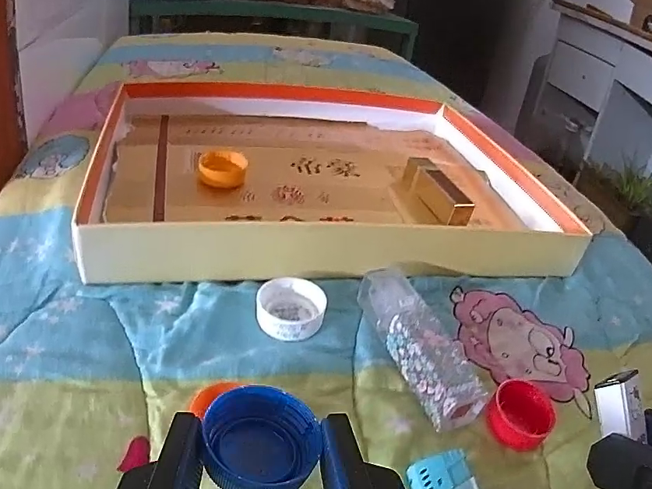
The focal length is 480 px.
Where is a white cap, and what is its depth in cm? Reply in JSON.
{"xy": [290, 307], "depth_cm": 22.0}
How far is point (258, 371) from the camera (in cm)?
19.0
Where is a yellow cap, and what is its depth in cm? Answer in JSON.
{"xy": [223, 168], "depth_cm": 29.7}
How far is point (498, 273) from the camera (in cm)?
25.8
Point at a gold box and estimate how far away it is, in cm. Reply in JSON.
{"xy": [438, 194], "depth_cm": 29.5}
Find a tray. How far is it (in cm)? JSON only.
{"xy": [335, 258], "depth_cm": 23.2}
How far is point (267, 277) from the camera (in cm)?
23.5
